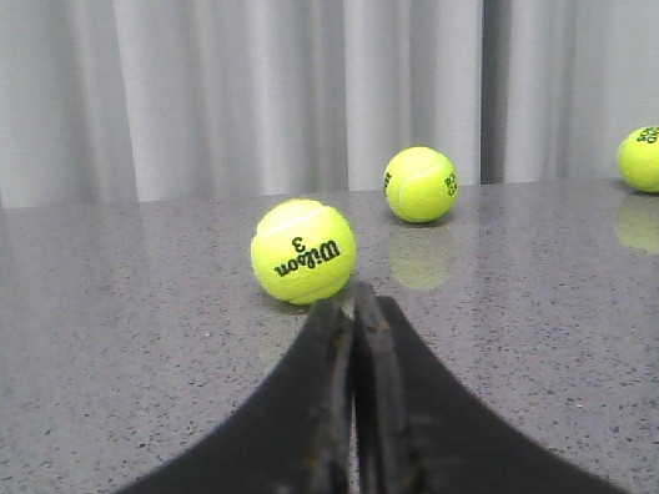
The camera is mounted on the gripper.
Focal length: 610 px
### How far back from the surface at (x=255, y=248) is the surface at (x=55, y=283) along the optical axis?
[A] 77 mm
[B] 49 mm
A

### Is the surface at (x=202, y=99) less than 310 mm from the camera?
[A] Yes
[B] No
B

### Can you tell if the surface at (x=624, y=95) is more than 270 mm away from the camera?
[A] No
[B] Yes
B

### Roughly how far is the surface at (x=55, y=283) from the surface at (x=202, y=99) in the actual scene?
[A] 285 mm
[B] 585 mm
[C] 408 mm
A

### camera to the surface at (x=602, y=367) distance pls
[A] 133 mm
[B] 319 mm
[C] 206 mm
B

